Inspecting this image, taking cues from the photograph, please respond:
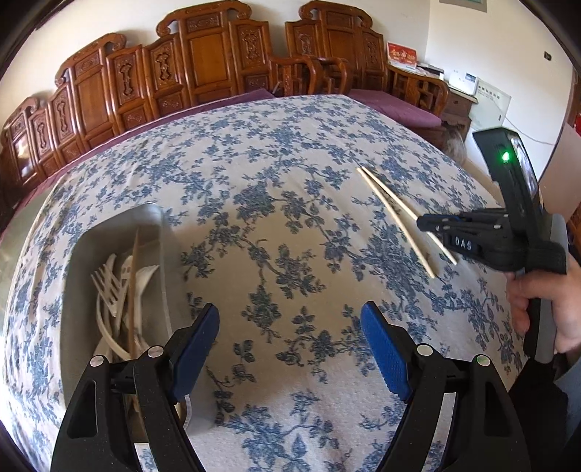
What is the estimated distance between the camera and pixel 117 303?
16.2 cm

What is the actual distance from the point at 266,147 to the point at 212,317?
0.327 metres

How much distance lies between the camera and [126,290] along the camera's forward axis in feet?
0.553

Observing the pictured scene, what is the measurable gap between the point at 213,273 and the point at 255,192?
12.6 cm

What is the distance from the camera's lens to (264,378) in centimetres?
14.3

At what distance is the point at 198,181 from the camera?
1.009 feet

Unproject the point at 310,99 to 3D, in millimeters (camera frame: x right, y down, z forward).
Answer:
(59, -409, 585)

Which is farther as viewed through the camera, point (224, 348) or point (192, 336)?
point (224, 348)

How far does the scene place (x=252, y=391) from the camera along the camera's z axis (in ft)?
0.448

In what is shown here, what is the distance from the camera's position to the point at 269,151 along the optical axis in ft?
1.147

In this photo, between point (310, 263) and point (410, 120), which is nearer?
point (310, 263)

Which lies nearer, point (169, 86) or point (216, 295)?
point (216, 295)

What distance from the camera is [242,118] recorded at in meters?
0.481

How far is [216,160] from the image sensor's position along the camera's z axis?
1.128 feet

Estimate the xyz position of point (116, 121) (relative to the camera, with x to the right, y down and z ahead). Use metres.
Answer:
(-0.964, -0.656, 0.851)

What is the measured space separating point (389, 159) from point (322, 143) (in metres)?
0.123

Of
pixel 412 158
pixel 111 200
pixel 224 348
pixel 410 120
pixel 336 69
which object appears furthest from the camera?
pixel 410 120

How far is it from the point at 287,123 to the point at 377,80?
128.0cm

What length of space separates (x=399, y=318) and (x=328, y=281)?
0.246 feet

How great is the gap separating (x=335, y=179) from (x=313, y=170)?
0.037 meters

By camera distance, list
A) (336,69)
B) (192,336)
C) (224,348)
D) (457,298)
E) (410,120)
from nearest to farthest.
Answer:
1. (192,336)
2. (224,348)
3. (457,298)
4. (336,69)
5. (410,120)

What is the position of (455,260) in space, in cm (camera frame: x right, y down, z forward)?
(18.9, 2.6, 20.7)

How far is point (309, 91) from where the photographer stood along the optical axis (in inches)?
27.78
